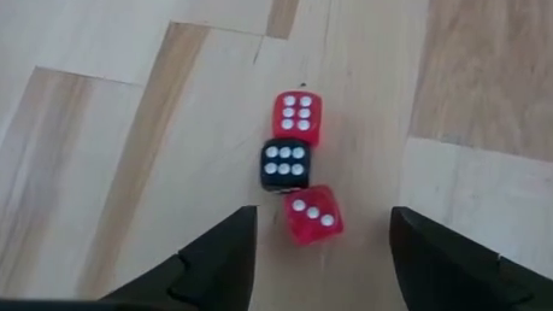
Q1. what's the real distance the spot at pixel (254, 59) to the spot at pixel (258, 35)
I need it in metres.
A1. 0.009 metres

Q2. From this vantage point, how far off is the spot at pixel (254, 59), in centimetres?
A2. 13.3 centimetres

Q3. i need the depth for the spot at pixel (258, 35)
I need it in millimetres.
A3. 135 millimetres

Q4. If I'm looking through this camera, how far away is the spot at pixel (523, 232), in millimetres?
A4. 106 millimetres

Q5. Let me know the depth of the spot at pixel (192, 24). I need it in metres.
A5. 0.140 metres

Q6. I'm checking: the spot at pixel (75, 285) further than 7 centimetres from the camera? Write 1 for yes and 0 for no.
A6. 1

